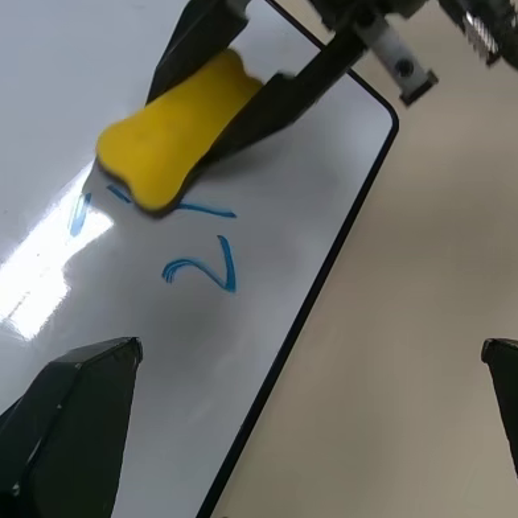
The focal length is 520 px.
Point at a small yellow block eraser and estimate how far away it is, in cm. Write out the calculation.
Position in the image: (153, 149)
Edges: (125, 181), (244, 71)
Size in pixels = √((244 - 125)² + (181 - 71)²) = 162 px
Physical size ≈ 6.4 cm
Depth = focal length × physical size / size in pixels = 520 × 6.4 / 162 = 20.5 cm
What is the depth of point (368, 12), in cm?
16.7
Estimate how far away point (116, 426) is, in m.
0.089
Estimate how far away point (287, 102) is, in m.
0.187
